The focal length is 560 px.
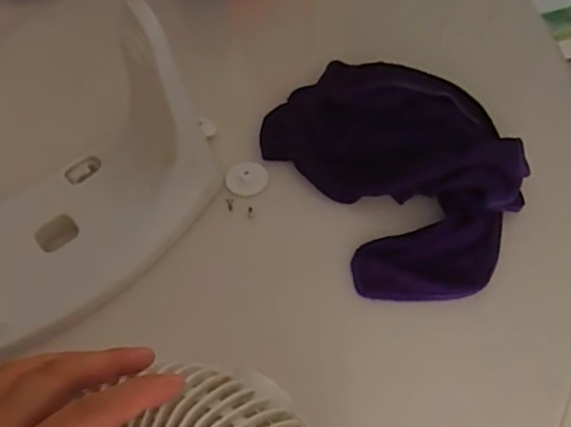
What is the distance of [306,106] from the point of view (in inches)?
19.80

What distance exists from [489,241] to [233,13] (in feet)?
1.369

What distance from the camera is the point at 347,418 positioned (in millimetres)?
386

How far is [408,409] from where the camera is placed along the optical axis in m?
0.379

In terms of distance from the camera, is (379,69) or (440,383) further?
(379,69)

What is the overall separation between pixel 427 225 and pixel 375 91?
126mm

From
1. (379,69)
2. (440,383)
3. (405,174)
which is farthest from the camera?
(379,69)

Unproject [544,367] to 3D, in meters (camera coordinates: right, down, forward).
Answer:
(0.174, 0.104, 0.376)

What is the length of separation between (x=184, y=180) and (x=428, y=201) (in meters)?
0.199

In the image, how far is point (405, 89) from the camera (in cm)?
47.1

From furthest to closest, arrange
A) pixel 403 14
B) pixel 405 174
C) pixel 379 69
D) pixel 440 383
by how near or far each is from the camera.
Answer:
pixel 403 14 > pixel 379 69 > pixel 405 174 > pixel 440 383

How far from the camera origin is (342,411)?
39.0cm

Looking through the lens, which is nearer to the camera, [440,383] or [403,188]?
[440,383]

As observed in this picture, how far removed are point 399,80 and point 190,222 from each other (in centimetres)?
21.4

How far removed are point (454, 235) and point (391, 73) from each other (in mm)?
159

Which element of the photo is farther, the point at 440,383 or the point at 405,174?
the point at 405,174

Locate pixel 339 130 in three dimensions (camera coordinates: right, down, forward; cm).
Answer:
(4.7, -7.1, 48.1)

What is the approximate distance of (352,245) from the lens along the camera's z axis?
17.28 inches

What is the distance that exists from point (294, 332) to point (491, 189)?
7.25 inches

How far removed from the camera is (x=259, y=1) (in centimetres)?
66.1

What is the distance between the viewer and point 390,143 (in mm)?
458

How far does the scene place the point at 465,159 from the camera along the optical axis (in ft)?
1.414

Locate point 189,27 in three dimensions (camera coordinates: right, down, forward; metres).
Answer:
(-0.117, -0.228, 0.684)
